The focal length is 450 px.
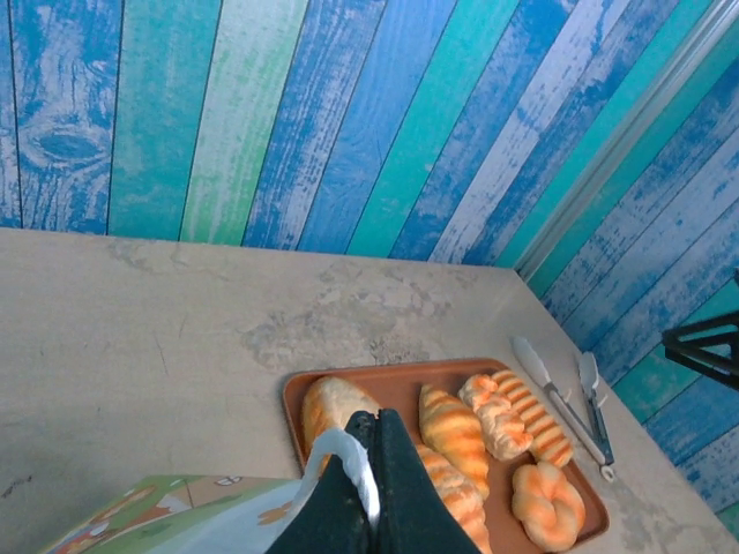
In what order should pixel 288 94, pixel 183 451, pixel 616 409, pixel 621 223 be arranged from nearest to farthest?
pixel 183 451 < pixel 288 94 < pixel 616 409 < pixel 621 223

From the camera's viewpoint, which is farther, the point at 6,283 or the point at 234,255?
the point at 234,255

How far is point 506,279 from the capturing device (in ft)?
3.16

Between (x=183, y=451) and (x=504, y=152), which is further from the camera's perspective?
(x=504, y=152)

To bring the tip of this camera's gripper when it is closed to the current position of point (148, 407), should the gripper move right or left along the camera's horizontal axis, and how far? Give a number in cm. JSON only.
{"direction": "left", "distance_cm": 22.5}

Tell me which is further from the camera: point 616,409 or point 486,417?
point 616,409

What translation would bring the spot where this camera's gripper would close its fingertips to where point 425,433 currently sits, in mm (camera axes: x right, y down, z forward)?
(64, 152, 440)

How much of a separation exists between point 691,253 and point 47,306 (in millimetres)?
945

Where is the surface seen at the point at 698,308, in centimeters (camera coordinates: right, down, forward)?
(54.6, 5.2, 74.6)

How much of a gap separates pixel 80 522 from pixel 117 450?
0.06 m

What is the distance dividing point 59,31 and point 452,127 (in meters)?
0.53

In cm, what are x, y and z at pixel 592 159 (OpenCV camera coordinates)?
(44.1, -23.5, 89.3)

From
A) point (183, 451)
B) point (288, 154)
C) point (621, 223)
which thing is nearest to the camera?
point (183, 451)

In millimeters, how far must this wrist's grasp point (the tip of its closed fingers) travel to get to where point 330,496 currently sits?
35

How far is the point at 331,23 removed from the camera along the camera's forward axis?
55.6 centimetres

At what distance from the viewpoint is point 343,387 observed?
49.9 centimetres

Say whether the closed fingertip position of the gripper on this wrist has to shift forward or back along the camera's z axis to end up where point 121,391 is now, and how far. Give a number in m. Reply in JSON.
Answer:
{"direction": "forward", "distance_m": 0.357}

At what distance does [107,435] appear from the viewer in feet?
1.36

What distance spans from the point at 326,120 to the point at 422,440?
0.45 m

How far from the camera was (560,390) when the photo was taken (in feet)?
2.44

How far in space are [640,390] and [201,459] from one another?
762mm

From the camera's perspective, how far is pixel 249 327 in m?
0.58

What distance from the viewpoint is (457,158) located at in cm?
77.6

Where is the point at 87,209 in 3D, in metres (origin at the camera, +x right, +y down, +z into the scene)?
(-0.377, -0.090, 0.591)

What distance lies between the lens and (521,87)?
0.72 meters

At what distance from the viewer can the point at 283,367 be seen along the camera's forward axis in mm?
555

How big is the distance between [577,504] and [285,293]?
0.46 meters
